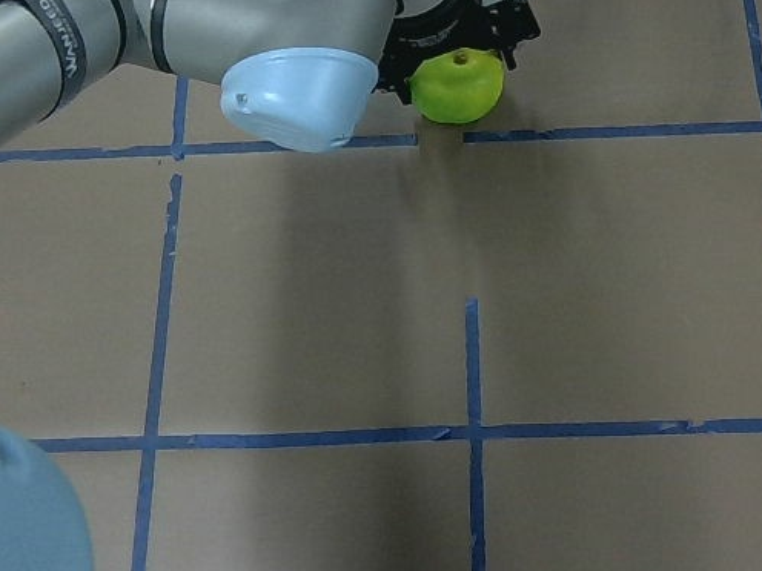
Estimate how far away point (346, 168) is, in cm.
87.6
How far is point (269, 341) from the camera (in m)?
0.826
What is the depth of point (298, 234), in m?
0.862
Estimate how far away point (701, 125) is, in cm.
87.4
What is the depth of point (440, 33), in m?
0.728
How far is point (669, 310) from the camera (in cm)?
81.5
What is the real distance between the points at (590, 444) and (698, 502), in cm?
8.4
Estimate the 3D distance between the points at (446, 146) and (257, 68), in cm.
34.1
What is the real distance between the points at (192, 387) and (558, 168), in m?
0.332
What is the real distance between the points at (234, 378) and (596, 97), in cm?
36.9
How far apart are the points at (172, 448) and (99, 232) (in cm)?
18.9
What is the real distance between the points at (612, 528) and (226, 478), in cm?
27.8
